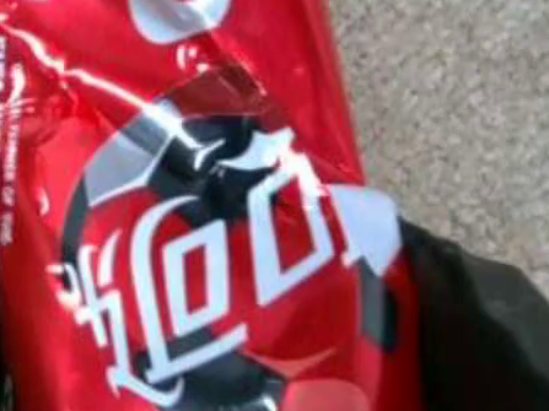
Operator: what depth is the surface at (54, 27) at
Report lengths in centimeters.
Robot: It's 10.1 cm away.
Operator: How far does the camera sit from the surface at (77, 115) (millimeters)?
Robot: Roughly 96 mm from the viewpoint.
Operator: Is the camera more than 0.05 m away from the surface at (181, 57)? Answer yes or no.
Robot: yes
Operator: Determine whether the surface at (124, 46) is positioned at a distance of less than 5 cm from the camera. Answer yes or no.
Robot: no
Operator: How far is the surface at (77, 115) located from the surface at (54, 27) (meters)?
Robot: I get 0.014 m.
